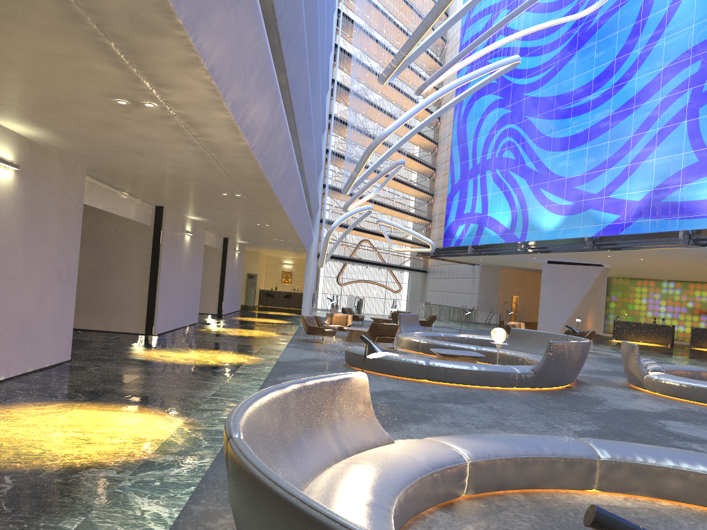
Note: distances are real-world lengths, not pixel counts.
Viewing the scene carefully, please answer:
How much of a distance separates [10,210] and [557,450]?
757 centimetres

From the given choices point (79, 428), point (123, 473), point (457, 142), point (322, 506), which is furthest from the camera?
point (457, 142)

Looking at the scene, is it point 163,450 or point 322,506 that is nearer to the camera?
point 322,506

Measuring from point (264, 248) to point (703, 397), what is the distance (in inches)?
1013

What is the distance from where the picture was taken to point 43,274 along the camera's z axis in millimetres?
9509

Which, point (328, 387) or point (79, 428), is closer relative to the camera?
point (328, 387)

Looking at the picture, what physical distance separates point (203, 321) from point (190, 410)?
49.5 ft

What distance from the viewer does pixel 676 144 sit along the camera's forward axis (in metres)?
24.6

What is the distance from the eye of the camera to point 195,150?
863 cm

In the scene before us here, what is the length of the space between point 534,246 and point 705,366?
35.3 ft

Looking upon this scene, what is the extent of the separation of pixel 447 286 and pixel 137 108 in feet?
162

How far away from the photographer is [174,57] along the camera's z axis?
499cm

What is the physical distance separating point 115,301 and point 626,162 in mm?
22117

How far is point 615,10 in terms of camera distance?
28431mm

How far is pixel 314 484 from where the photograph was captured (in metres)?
3.96

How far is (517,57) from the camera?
26.9m

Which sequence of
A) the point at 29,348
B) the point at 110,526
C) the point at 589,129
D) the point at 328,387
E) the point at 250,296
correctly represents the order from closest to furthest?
1. the point at 110,526
2. the point at 328,387
3. the point at 29,348
4. the point at 589,129
5. the point at 250,296

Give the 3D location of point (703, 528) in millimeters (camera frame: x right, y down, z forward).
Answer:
(2813, 1952, 4912)

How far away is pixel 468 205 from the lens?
3975 cm

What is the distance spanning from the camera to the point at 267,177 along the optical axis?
34.5 ft

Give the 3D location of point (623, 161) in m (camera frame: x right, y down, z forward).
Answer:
(12.02, -5.52, 27.21)

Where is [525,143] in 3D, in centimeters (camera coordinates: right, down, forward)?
(966, -797, 3432)

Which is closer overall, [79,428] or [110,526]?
[110,526]
